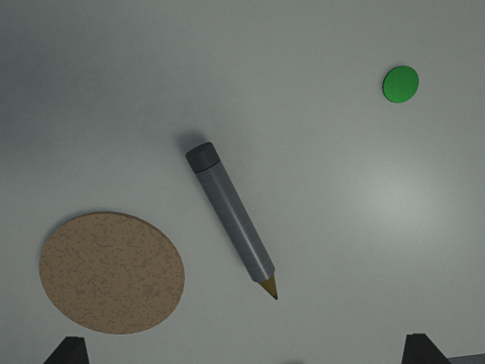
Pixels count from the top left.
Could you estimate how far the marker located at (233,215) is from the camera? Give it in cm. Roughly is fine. Around 19 centimeters
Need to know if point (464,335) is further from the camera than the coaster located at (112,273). Yep
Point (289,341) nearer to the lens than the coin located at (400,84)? Nope
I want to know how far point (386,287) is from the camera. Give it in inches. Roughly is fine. Around 9 inches
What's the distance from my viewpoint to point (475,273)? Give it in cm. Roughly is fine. Around 23 centimeters
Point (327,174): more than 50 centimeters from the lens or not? Nope
